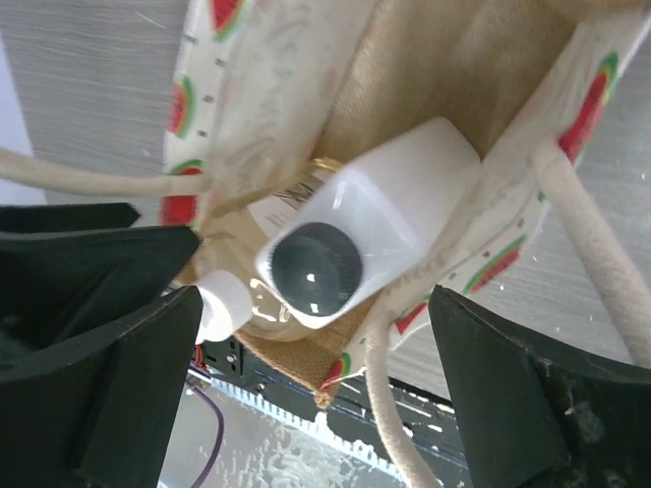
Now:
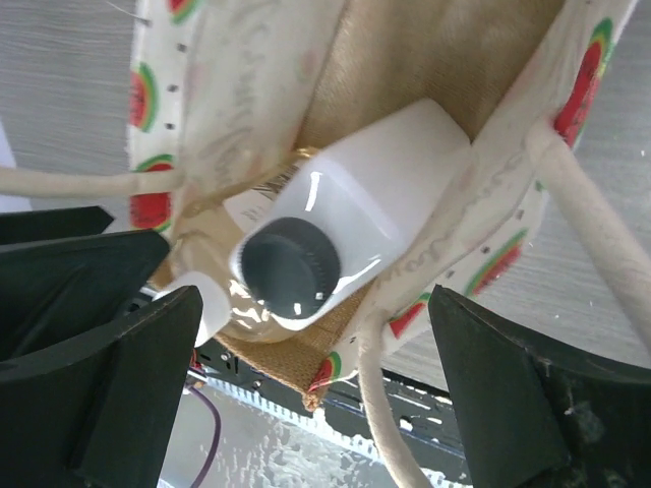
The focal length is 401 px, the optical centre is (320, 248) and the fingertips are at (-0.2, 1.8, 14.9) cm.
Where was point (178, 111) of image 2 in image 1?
[211, 120]
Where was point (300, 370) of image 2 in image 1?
[313, 369]
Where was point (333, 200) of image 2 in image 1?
[358, 208]
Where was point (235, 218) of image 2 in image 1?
[259, 221]
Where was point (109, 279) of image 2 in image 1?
[146, 268]
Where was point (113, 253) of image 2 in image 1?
[148, 245]
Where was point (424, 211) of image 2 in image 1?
[440, 223]
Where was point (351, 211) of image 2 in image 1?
[375, 219]
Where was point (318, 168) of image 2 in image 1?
[346, 178]
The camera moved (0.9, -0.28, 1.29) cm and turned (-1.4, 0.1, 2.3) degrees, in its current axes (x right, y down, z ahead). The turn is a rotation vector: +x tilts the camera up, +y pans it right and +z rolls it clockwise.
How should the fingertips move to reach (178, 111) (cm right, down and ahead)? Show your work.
Same point in image 1: (211, 120)
Lens distortion: small
Without the rotation = (211, 120) rotated by (1.4, -0.1, -2.3) degrees = (204, 114)
Disparity in x = 204 − 178 = 26 px
Pixels from centre = 204 − 320 = -116 px
Depth = (focal length × move right − pixels from centre × move ahead) / disparity = (401 × 0.9 − (-116) × 1.29) / 26 = (360.9 − (-149.64)) / 26 = 510.54 / 26 = 19.6 cm
Right of the camera = (x − centre x) × depth / focal length = (178 − 320) × 19.6 / 401 = -6.9 cm
Down from the camera = (y − centre y) × depth / focal length = (111 − 248) × 19.6 / 401 = -6.7 cm
From the fingertips = (right, down, depth) − fingertips = (-6.9, -6.7, 19.6) − (-0.2, 1.8, 14.9) = (-6.7, -8.5, 4.7) cm
Between the fingers? no
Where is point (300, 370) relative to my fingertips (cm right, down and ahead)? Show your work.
Same point in image 1: (313, 369)
Lens distortion: small
Without the rotation = (313, 369) rotated by (1.4, -0.1, -2.3) degrees = (317, 359)
Disparity in x = 317 − 300 = 17 px
Pixels from centre = 317 − 320 = -3 px
Depth = (focal length × move right − pixels from centre × move ahead) / disparity = (401 × 0.9 − (-3) × 1.29) / 17 = (360.9 − (-3.87)) / 17 = 364.77 / 17 = 21.5 cm
Right of the camera = (x − centre x) × depth / focal length = (300 − 320) × 21.5 / 401 = -1.1 cm
Down from the camera = (y − centre y) × depth / focal length = (370 − 248) × 21.5 / 401 = 6.5 cm
From the fingertips = (right, down, depth) − fingertips = (-1.1, 6.5, 21.5) − (-0.2, 1.8, 14.9) = (-0.9, 4.7, 6.6) cm
Between the fingers? no
